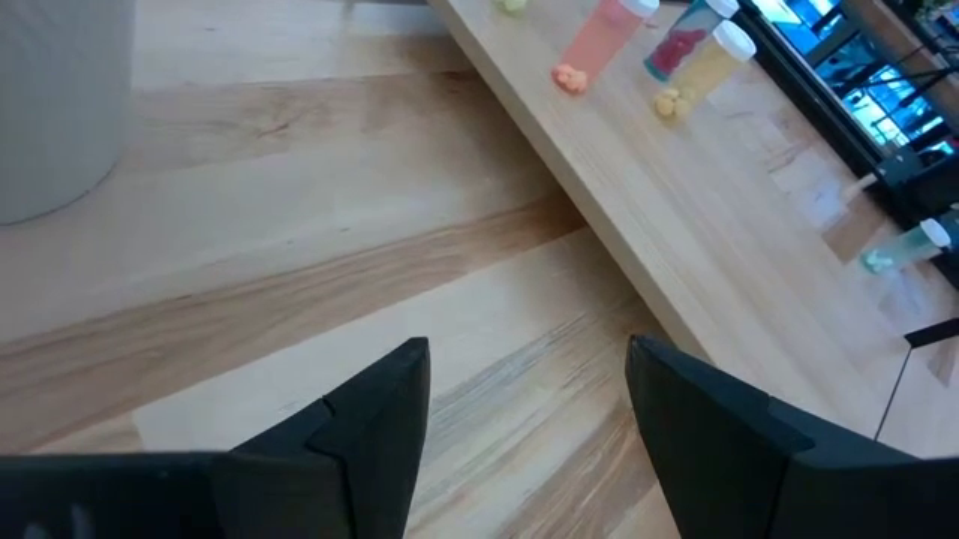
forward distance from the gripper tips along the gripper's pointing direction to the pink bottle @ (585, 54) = 0.203 meters
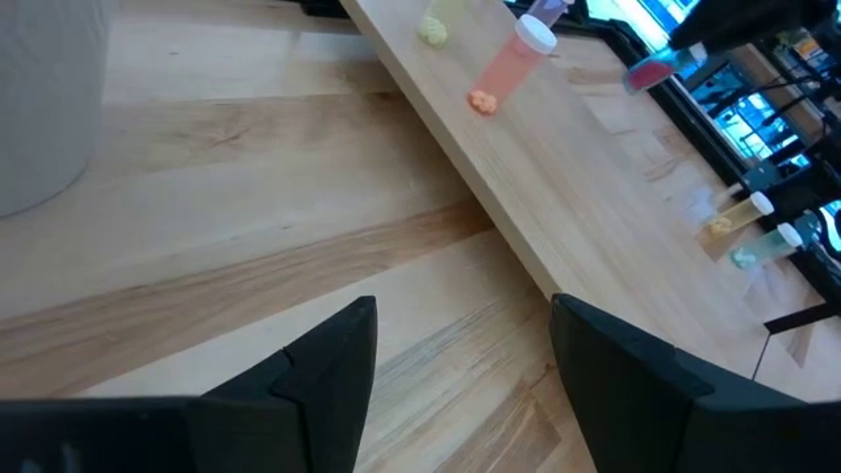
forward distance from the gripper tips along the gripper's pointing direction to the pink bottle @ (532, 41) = 0.179 meters
